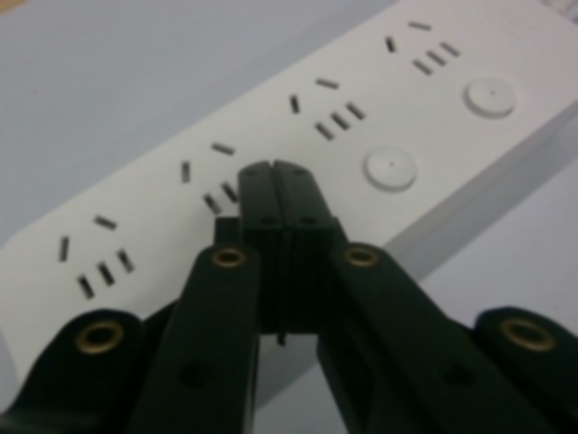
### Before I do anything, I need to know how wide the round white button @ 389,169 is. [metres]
0.015 m

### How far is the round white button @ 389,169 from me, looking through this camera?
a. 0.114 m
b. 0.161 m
a

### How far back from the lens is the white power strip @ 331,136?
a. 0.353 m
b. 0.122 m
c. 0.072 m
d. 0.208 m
b

